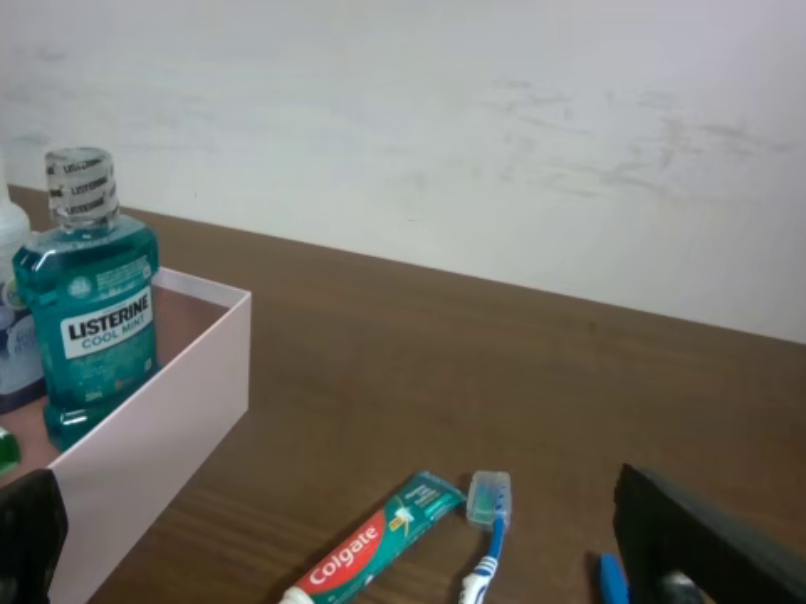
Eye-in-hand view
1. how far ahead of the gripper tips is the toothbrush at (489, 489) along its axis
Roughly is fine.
Approximately 17 cm
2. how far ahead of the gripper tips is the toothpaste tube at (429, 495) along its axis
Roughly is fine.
Approximately 17 cm
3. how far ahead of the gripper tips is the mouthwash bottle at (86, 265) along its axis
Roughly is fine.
Approximately 19 cm
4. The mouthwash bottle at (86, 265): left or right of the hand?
Left
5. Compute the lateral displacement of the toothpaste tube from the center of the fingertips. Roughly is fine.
6 cm to the right
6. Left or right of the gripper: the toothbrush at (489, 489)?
Right
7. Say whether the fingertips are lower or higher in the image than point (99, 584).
Higher
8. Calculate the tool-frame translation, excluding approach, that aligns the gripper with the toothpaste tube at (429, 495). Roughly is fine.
6 cm to the right and 16 cm down
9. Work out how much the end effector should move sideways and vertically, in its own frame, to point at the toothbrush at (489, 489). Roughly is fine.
9 cm to the right and 16 cm down
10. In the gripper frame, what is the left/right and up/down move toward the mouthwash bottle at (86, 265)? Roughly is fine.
12 cm to the left and 3 cm down
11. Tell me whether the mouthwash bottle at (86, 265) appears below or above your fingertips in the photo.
Above
